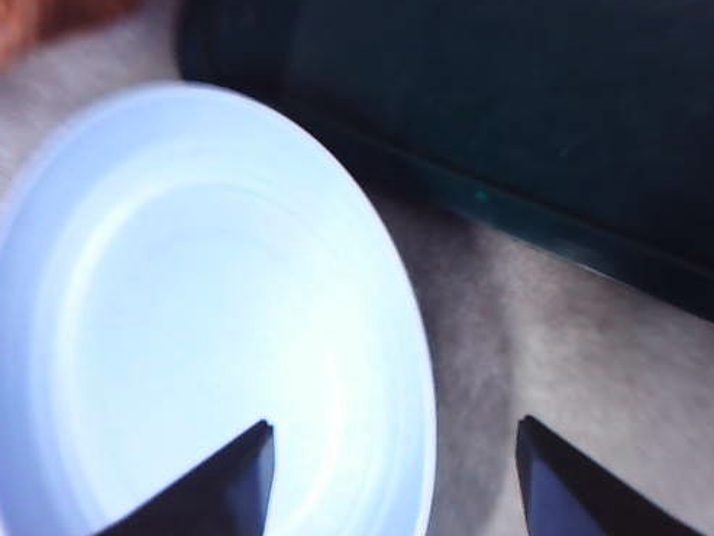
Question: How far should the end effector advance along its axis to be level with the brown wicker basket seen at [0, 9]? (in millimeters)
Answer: Roughly 99 millimeters ahead of the tips.

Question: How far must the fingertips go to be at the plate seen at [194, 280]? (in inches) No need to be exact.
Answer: 5 inches, roughly.

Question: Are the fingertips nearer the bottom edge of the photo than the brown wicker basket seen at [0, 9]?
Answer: Yes.

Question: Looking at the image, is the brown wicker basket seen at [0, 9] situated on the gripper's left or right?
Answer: For the brown wicker basket seen at [0, 9], it's left.

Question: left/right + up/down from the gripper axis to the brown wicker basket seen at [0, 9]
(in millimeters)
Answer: The in-plane displacement from the gripper axis to the brown wicker basket seen at [0, 9] amounts to 113 millimeters left and 77 millimeters up.

